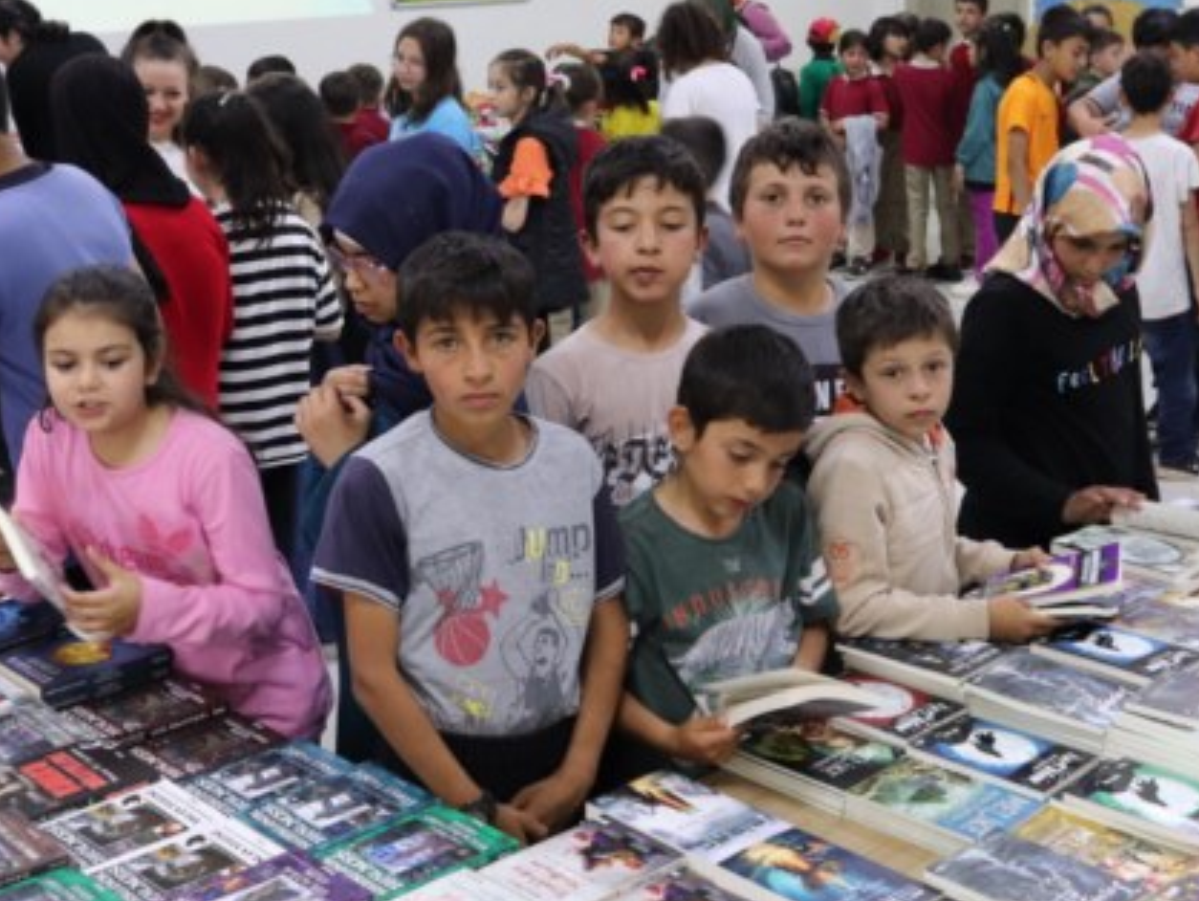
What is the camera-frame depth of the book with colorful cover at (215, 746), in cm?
234.4
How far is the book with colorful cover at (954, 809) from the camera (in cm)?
216.6
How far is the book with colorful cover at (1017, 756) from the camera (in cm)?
228.9
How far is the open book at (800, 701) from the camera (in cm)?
225.4
